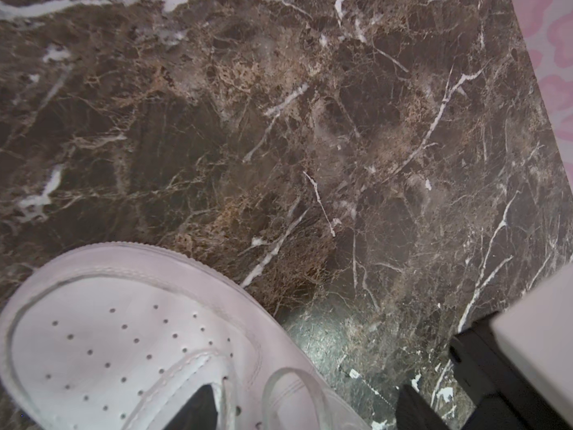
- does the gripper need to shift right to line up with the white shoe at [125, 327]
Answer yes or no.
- No
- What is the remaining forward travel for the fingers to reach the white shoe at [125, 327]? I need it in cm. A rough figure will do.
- Approx. 3 cm
